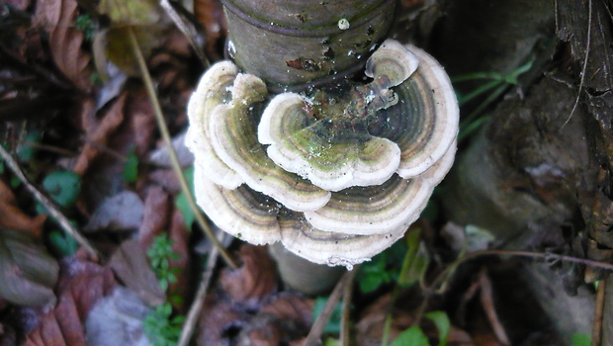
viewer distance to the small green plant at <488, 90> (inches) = 12.2
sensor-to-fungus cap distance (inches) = 7.8
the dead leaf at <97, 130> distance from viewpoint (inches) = 13.5
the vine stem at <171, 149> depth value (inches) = 12.7
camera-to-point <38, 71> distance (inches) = 13.2
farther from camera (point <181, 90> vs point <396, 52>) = point <181, 90>
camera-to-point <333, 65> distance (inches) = 8.0
